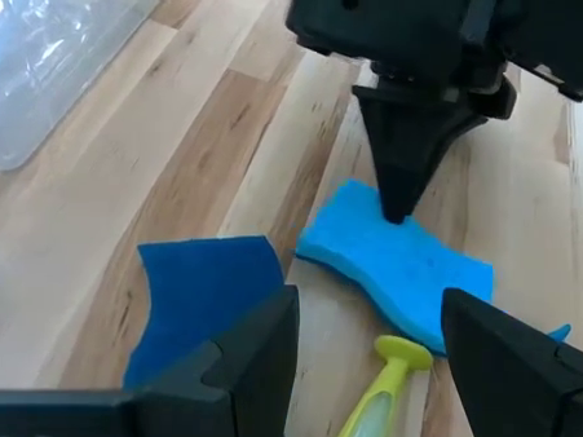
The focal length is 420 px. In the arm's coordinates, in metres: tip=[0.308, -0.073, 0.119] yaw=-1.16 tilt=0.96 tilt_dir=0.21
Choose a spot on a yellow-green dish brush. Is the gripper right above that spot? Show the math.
Yellow-green dish brush: pixel (375, 407)
Spot straight below the gripper: (297, 405)
Gap right in the picture: about 0.035 m
Gap up in the picture: about -0.002 m
Picture right, in the arm's axes = (cos(yaw), sin(yaw)) = (cos(-1.16), sin(-1.16)) = (0.399, -0.917)
Picture up, in the arm's axes = (-sin(yaw), cos(yaw)) = (0.917, 0.399)
Move = gap right * picture right + gap up * picture up = 0.035 * (0.399, -0.917) + (-0.002) * (0.917, 0.399) = (0.012, -0.033) m
Target = tip + move = (0.308, -0.073) + (0.012, -0.033) = (0.320, -0.106) m
Length of the move = sqrt(0.012^2 + (-0.033)^2) = 0.035 m
Lined up (within 0.02 m)? 0.035 >= 0.02, so no
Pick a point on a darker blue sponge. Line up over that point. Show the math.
Darker blue sponge: pixel (203, 291)
Spot straight below the gripper: (297, 405)
Gap right in the picture: about -0.053 m
Gap up in the picture: about 0.049 m
Picture right, in the arm's axes = (cos(yaw), sin(yaw)) = (cos(-1.16), sin(-1.16)) = (0.399, -0.917)
Picture up, in the arm's axes = (-sin(yaw), cos(yaw)) = (0.917, 0.399)
Move = gap right * picture right + gap up * picture up = -0.053 * (0.399, -0.917) + 0.049 * (0.917, 0.399) = (0.024, 0.068) m
Target = tip + move = (0.308, -0.073) + (0.024, 0.068) = (0.332, -0.005) m
Length of the move = sqrt(0.024^2 + 0.068^2) = 0.072 m
Lined up before moving (within 0.02 m)? 0.072 >= 0.02, so no
